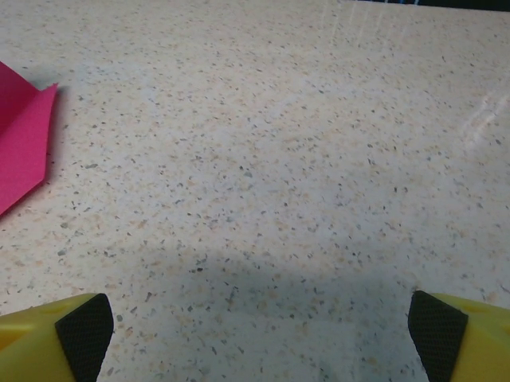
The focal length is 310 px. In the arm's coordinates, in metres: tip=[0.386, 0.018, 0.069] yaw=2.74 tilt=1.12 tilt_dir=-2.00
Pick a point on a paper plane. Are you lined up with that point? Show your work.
Paper plane: pixel (24, 143)
Going straight down, the gripper lands at: (253, 352)
Gap right in the picture ≈ -0.152 m
Gap up in the picture ≈ 0.121 m
Picture right, in the arm's axes = (cos(yaw), sin(yaw)) = (cos(2.74), sin(2.74)) = (-0.920, 0.391)
Picture up, in the arm's axes = (-sin(yaw), cos(yaw)) = (-0.391, -0.920)
Move = gap right * picture right + gap up * picture up = -0.152 * (-0.920, 0.391) + 0.121 * (-0.391, -0.920) = (0.093, -0.171) m
Target = tip + move = (0.386, 0.018) + (0.093, -0.171) = (0.479, -0.153) m
Distance to move = sqrt(0.093^2 + (-0.171)^2) = 0.195 m
Lined up (within 0.02 m)? 0.195 >= 0.02, so no
